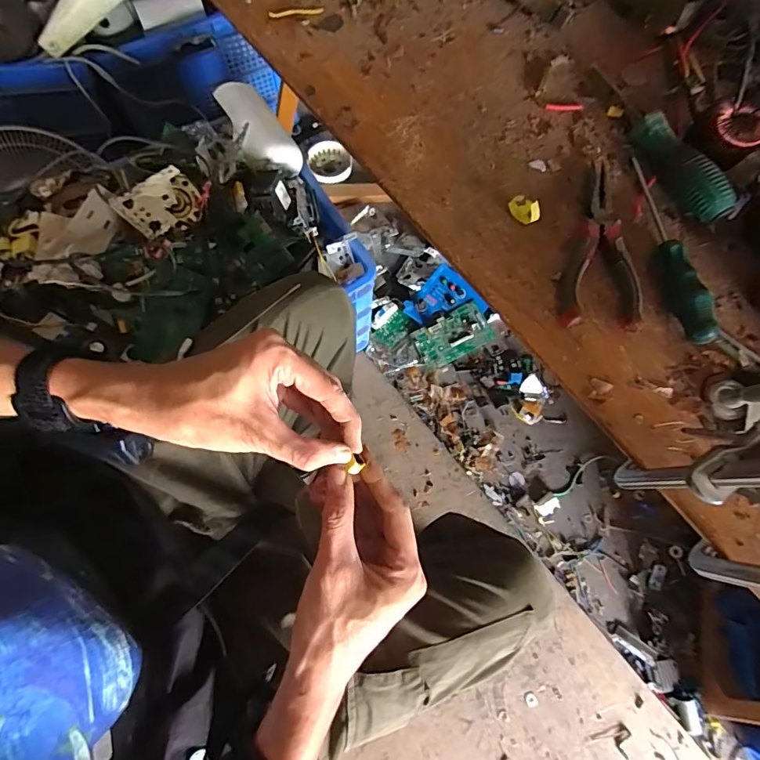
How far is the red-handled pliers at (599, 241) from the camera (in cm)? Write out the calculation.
Opposite edges: (598, 157), (631, 328)
Real span parallel to the image plane ≈ 14.5 cm
Apparent span = √((631 - 598)² + (328 - 157)²) = 174 px
Focal length ≈ 440 px
Distance = focal length · real span / apparent span = 440 · 14.5 / 174 = 36.7 cm
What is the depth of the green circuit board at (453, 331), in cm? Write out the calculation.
Opposite edges: (418, 354), (487, 320)
Real span parallel to the image plane ≈ 18.7 cm
Apparent span = √((487 - 418)² + (354 - 320)²) = 77 px
Distance = focal length · real span / apparent span = 440 · 18.7 / 77 = 106.9 cm
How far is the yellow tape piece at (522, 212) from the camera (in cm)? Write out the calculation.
Opposite edges: (507, 209), (540, 209)
Real span parallel to the image plane ≈ 2.8 cm
Apparent span = 540 - 507 = 33 px
Distance = focal length · real span / apparent span = 440 · 2.8 / 33 = 37.3 cm
